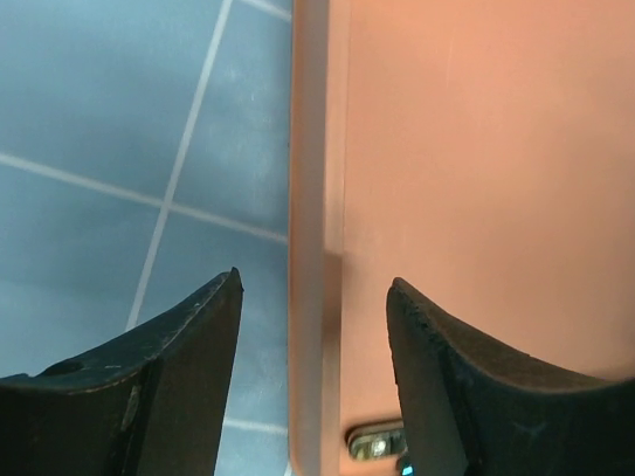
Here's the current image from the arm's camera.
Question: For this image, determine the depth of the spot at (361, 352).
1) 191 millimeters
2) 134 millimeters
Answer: 1) 191 millimeters

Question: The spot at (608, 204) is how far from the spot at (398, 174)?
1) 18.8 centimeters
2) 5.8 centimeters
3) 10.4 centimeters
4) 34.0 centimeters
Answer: 3) 10.4 centimeters

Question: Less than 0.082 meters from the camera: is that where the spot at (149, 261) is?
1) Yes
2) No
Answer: 2) No

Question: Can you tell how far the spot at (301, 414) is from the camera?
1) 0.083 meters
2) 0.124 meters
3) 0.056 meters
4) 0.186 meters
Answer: 4) 0.186 meters

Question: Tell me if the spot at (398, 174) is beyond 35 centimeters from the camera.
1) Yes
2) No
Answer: 2) No

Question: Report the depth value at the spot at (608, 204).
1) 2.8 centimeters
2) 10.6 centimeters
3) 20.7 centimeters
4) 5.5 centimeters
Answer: 3) 20.7 centimeters

